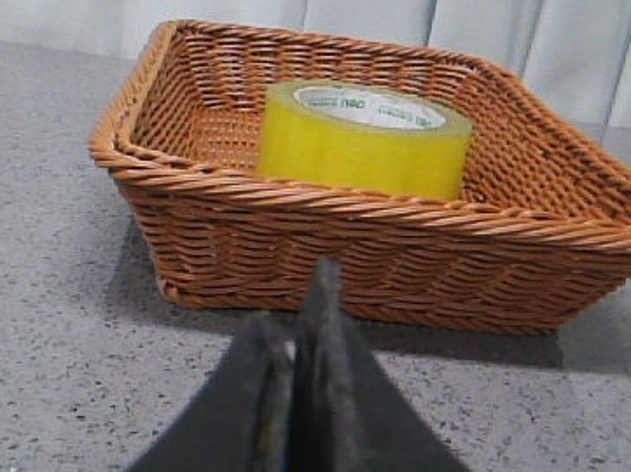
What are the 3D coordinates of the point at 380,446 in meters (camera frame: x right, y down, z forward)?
(0.006, 0.020, 0.083)

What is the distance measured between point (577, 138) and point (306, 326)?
366 millimetres

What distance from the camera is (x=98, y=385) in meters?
0.291

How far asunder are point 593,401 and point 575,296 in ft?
0.135

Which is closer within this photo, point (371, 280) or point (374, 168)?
point (371, 280)

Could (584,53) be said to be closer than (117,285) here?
No

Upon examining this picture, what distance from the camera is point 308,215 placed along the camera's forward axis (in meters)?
0.307

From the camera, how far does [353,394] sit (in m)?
0.093

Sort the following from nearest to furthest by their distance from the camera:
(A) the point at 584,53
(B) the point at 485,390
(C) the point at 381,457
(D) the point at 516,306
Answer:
1. (C) the point at 381,457
2. (B) the point at 485,390
3. (D) the point at 516,306
4. (A) the point at 584,53

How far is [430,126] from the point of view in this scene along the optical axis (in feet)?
1.524

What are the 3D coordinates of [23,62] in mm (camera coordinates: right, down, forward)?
(-237, -141, 689)

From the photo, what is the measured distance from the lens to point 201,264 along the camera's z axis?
0.333 metres

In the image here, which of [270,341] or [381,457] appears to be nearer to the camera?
[381,457]

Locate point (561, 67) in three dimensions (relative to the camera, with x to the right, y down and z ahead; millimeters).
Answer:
(230, -158, 798)

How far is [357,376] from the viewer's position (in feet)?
0.320

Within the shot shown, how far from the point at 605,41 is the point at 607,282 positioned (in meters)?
0.522

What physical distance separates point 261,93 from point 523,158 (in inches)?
8.09

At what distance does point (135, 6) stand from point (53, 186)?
13.49 inches

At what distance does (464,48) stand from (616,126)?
0.172 metres

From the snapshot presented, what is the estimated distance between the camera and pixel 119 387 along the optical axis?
0.292 meters

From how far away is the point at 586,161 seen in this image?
42.5 centimetres

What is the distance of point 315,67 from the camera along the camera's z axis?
604mm

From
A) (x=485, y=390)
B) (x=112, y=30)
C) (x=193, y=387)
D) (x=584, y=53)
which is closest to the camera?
(x=193, y=387)
